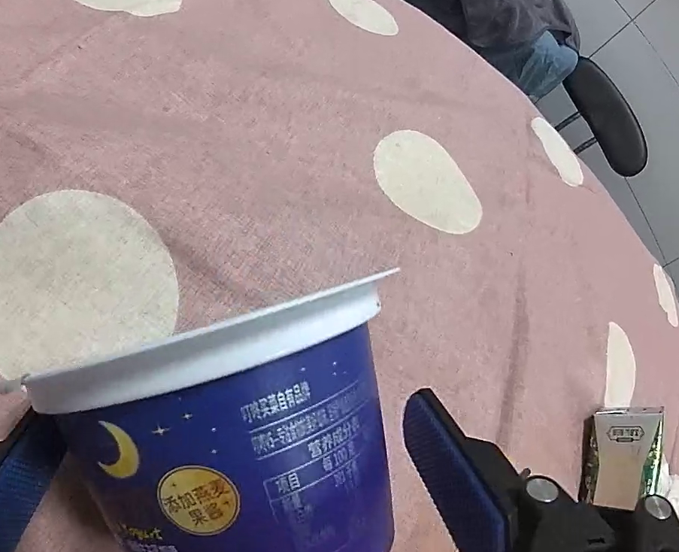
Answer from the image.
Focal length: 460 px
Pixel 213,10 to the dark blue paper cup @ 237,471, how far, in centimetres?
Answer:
Around 24.4 cm.
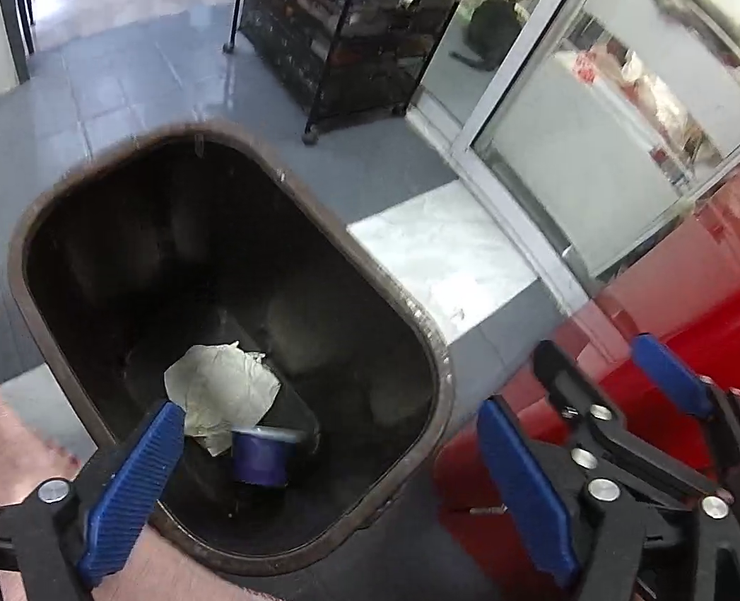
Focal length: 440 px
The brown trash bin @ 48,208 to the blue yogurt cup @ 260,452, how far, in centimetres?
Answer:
Around 32.0 cm.
